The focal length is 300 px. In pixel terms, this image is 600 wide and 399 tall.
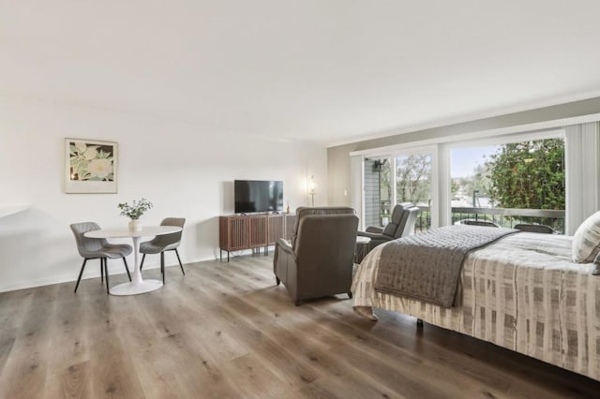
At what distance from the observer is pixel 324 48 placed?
2.48m

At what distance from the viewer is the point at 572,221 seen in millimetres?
3691

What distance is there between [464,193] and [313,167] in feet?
10.4

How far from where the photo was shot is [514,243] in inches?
104

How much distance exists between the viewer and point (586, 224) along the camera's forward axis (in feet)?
7.09

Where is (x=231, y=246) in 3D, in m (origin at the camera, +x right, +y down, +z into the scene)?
(-1.17, 0.81, 5.07)

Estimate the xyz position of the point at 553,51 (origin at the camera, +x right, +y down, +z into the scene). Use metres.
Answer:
(2.18, -1.27, 2.56)

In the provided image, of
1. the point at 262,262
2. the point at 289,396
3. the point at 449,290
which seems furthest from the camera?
the point at 262,262

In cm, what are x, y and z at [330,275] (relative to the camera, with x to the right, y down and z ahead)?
(32, 80, 312)

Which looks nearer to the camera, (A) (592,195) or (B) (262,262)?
(A) (592,195)

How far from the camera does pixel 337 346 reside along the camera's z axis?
88.9 inches

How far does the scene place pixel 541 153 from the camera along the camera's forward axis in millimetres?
4176

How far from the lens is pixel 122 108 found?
415 centimetres

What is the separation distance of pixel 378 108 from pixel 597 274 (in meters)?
3.10

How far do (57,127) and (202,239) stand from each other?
256 centimetres

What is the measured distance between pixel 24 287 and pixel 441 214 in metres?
6.04

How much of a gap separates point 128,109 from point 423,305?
4391mm

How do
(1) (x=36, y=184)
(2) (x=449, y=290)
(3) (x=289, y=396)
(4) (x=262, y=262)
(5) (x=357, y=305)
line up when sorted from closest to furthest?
(3) (x=289, y=396) → (2) (x=449, y=290) → (5) (x=357, y=305) → (1) (x=36, y=184) → (4) (x=262, y=262)

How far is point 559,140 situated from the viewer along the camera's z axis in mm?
4000

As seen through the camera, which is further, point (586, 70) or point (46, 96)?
point (46, 96)

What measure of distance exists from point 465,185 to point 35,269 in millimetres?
6296

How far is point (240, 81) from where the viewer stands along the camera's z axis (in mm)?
3172

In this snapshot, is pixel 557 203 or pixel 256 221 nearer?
pixel 557 203
